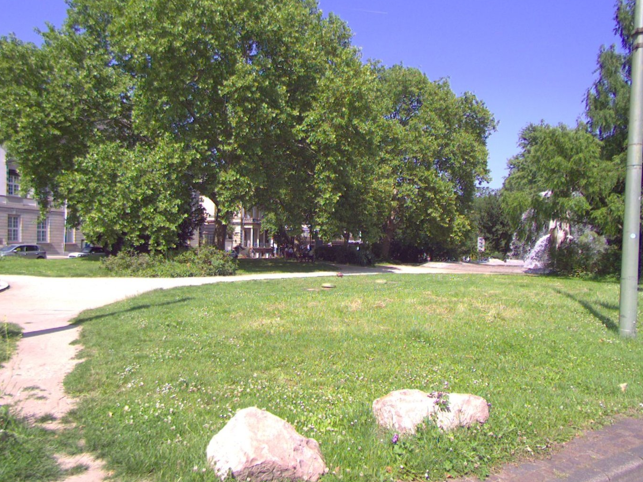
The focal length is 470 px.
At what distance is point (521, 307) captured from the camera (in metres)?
9.24

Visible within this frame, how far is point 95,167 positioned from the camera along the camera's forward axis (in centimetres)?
2242

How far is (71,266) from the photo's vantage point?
75.7 feet

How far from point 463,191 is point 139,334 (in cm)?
4695

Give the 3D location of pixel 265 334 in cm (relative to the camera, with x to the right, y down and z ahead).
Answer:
(-76, 121, 615)

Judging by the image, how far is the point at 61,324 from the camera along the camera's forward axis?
24.6ft

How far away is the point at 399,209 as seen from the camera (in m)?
53.6

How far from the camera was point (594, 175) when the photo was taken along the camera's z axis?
24918mm

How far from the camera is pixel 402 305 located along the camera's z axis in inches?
342

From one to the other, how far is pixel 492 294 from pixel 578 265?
2054 cm

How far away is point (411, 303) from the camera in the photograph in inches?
357

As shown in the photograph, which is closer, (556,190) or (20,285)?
(20,285)

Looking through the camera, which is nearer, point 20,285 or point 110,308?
point 110,308

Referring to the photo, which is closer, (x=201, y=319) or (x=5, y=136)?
(x=201, y=319)

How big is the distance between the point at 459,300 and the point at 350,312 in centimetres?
315

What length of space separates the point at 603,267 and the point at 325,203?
1598cm

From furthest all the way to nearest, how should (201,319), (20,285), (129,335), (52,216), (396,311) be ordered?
(52,216)
(20,285)
(396,311)
(201,319)
(129,335)

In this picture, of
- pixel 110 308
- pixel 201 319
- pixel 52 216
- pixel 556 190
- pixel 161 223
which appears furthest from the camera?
pixel 52 216

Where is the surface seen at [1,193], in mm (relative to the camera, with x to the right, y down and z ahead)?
(-34069, -4916, 46930)

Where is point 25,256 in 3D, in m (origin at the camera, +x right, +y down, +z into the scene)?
(-18.10, 0.88, 27.01)

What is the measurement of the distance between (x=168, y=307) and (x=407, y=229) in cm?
5518

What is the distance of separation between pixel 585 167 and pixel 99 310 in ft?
80.4

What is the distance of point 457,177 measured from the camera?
5080 cm
